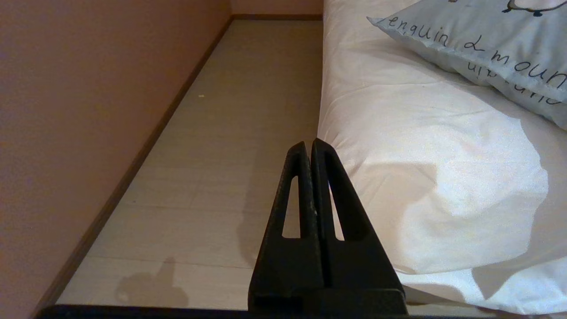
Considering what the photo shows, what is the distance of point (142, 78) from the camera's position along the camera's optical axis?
112.1 cm

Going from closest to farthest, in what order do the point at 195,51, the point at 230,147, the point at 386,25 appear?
the point at 386,25, the point at 230,147, the point at 195,51

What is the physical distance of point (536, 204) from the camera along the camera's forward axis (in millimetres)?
377

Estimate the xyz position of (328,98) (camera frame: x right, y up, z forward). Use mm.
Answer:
(82, 124, 538)

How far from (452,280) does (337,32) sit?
1.886ft

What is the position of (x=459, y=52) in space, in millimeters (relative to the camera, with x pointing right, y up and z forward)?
(255, 164, 416)

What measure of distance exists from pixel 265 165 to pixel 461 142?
0.79 m

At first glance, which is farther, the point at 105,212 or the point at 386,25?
the point at 105,212

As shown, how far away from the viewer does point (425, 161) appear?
0.38 m

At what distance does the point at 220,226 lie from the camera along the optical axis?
0.94 metres

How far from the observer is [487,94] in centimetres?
42.0

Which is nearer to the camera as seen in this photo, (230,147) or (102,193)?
(102,193)

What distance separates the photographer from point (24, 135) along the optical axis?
26.81 inches

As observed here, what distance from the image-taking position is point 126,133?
41.54 inches

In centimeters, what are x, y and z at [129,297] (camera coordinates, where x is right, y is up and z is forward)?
(-43.7, -37.4, 80.0)

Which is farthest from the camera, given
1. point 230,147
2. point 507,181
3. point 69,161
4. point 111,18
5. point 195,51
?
point 195,51

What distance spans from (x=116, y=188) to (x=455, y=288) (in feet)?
3.41

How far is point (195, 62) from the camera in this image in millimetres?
1585

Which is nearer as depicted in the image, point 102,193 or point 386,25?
point 386,25

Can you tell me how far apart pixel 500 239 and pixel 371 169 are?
22.8 centimetres

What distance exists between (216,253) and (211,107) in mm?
746

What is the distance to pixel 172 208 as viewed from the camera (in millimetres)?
992

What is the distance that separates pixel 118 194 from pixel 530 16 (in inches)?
45.61
